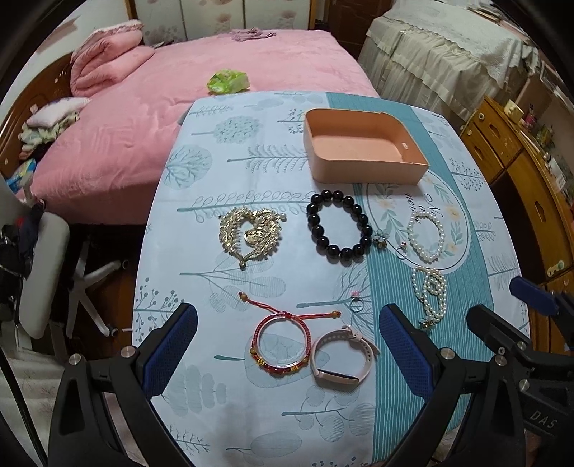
What depth does the camera see the blue patterned cloth at 251,172 at?
A: 304 mm
B: 157 mm
C: 81 mm
A: 304 mm
What depth does the camera see the empty peach box at 362,149 at?
A: 332 mm
B: 69 mm
C: 32 mm
D: 152 mm
A: 332 mm
What depth does the camera see the gold leaf brooch at 249,234 at?
A: 468 mm
B: 259 mm
C: 143 mm
D: 79 mm
B: 259 mm
What depth does the camera see the pink bed at 185,69 at?
A: 476 mm
B: 793 mm
C: 171 mm
D: 286 mm
B: 793 mm
What depth does the camera see point 450,224 at?
A: 579 mm
B: 194 mm
C: 280 mm
D: 402 mm
C: 280 mm
